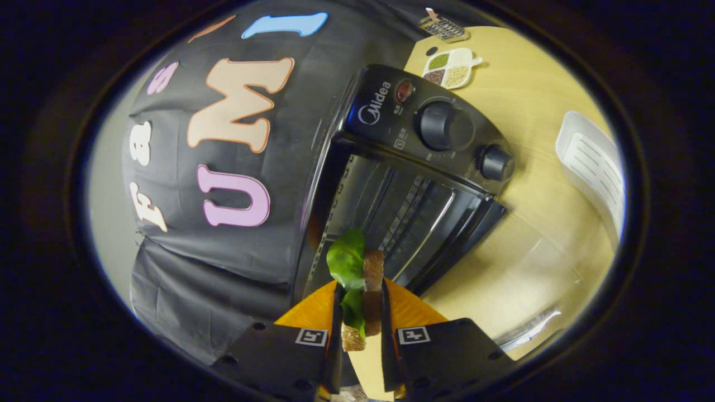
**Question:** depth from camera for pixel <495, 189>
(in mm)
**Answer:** 161 mm, roughly.

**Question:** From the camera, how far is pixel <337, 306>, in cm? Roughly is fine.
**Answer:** Depth: 9 cm.

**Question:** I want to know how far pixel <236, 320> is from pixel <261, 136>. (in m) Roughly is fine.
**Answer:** 0.97 m

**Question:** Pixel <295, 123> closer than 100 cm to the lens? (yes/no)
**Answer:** yes

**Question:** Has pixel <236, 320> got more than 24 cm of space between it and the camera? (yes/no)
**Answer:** yes

